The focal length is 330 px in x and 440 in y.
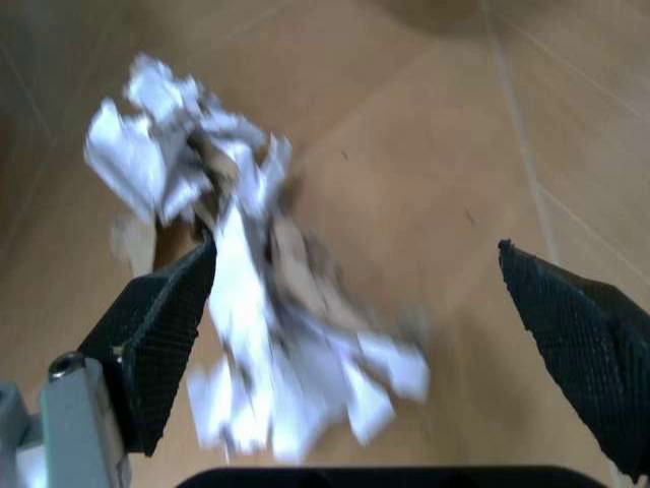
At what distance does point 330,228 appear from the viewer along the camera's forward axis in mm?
234

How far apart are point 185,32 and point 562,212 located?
35.5cm

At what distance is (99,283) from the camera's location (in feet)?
0.700

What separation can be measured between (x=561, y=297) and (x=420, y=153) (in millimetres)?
192

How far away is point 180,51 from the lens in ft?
1.012

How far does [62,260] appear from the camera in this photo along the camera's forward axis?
219 millimetres

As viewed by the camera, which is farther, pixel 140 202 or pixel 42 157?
pixel 42 157

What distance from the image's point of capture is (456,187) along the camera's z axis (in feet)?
0.829

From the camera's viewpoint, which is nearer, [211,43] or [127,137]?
[127,137]

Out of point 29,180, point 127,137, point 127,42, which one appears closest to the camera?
point 127,137

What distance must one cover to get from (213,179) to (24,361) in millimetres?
139

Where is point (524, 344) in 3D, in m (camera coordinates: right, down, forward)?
(0.129, 0.046, 0.206)

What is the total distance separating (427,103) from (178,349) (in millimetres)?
267

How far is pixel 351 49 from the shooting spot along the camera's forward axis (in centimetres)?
31.7

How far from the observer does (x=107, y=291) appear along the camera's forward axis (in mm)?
211

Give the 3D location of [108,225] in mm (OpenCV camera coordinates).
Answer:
(-151, -11, 231)

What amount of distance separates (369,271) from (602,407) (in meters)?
0.151

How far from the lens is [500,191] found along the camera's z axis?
253 mm

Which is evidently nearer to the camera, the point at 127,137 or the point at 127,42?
the point at 127,137

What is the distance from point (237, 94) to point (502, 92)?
0.241 metres

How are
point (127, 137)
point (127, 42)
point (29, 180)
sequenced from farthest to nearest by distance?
1. point (127, 42)
2. point (29, 180)
3. point (127, 137)

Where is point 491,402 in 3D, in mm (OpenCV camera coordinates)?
(100, 68, 191)

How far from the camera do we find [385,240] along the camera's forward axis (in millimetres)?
232
